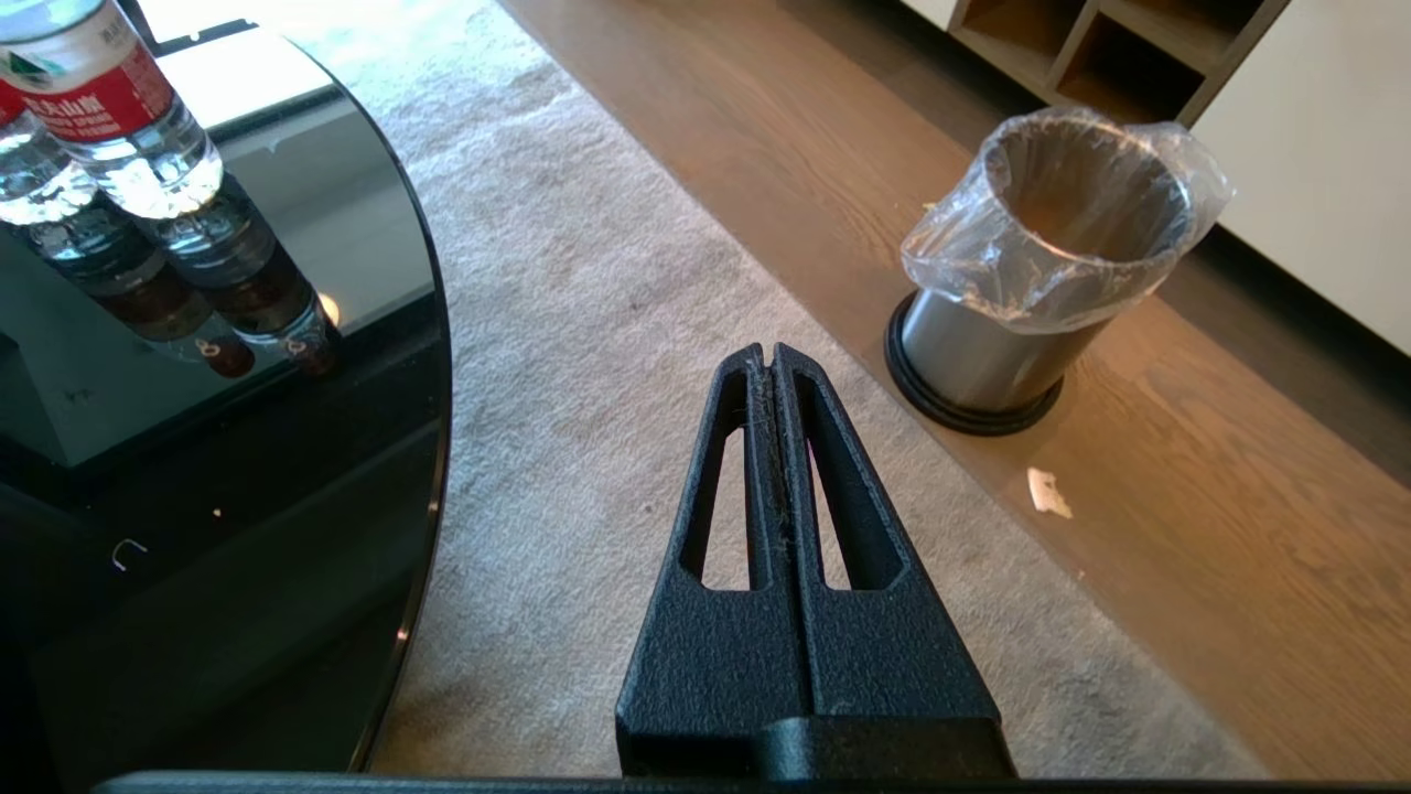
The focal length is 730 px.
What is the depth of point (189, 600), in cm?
32.3
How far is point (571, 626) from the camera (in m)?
0.750
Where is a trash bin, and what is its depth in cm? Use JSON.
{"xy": [1085, 202], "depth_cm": 75.8}
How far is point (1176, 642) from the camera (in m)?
0.773
